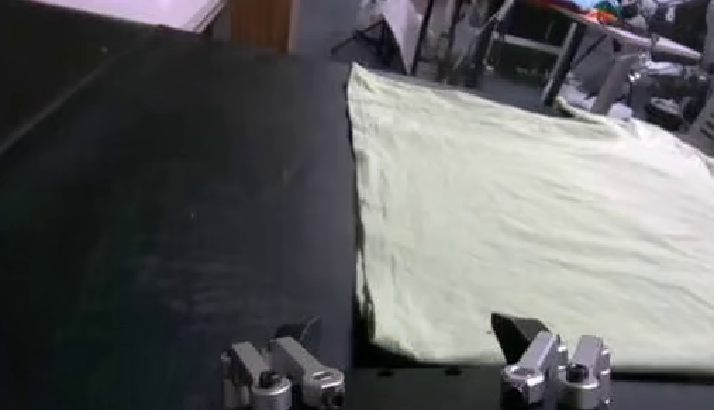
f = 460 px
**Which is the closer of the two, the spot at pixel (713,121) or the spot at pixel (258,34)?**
the spot at pixel (258,34)

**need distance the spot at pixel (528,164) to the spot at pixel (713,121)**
138.9 centimeters

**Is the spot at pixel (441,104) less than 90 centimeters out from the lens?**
yes

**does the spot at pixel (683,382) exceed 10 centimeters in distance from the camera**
yes

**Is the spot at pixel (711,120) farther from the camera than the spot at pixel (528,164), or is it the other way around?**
the spot at pixel (711,120)

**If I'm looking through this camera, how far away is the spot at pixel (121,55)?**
50.2 centimeters

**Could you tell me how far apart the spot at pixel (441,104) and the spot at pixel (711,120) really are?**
137.9 centimeters

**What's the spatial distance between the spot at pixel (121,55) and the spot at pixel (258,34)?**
65.3 centimeters

